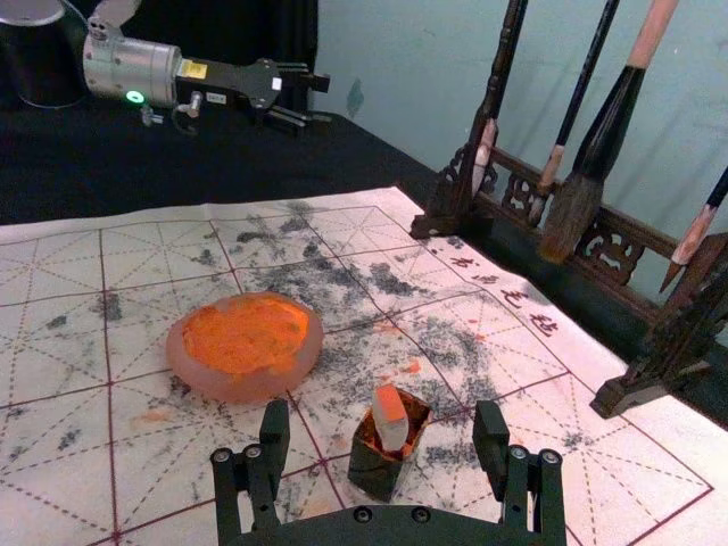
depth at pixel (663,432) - 285 mm.
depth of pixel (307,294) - 373 mm.
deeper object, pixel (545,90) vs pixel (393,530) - Pixel (545,90).
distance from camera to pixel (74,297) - 330 mm.
